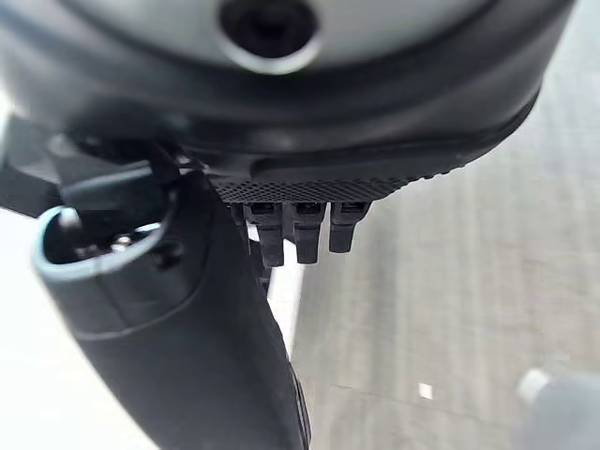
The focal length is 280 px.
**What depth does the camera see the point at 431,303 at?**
about 60.9 centimeters

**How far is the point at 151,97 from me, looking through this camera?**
about 4.6 centimeters

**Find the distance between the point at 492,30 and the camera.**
about 4.2 centimeters

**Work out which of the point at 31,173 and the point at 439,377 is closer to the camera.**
the point at 31,173

